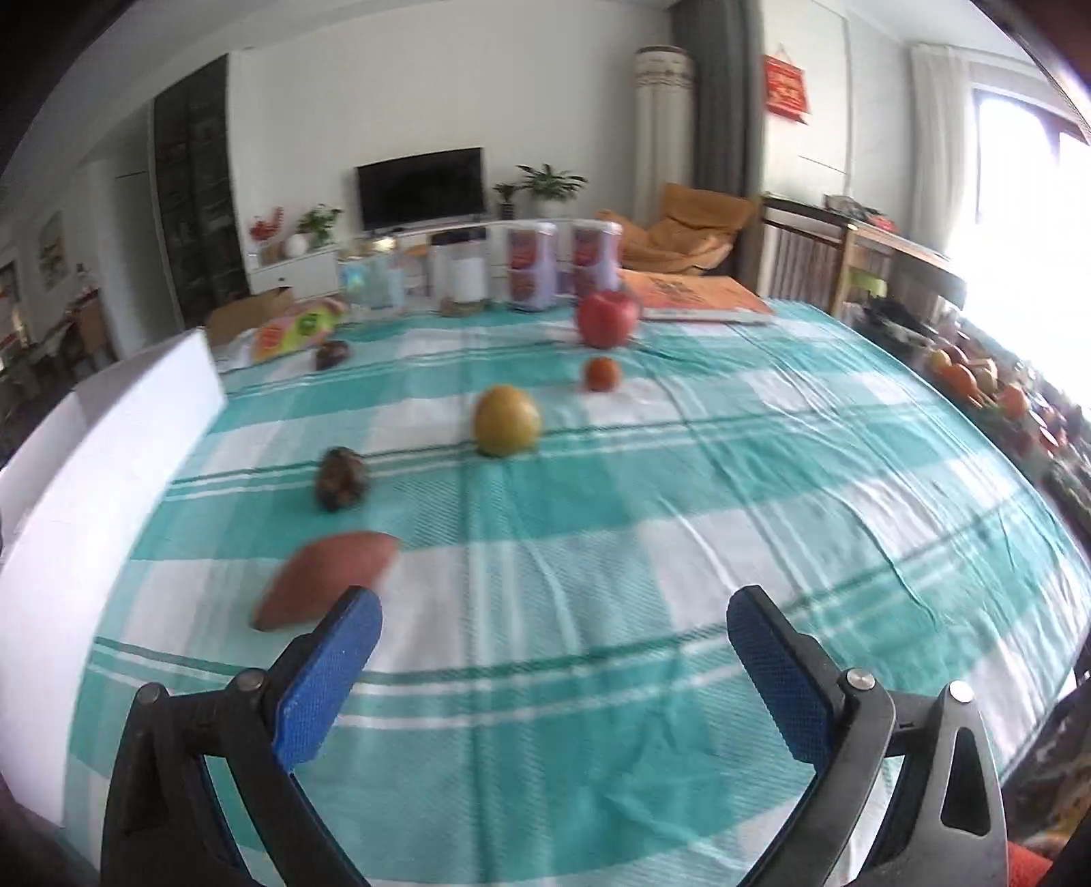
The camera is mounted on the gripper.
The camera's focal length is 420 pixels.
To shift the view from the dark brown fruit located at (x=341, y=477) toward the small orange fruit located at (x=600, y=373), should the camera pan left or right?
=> right
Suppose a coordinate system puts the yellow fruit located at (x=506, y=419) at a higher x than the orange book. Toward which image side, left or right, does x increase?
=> left
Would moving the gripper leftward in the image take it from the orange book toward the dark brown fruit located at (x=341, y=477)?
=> yes
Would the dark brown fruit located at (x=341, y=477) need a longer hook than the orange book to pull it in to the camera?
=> no
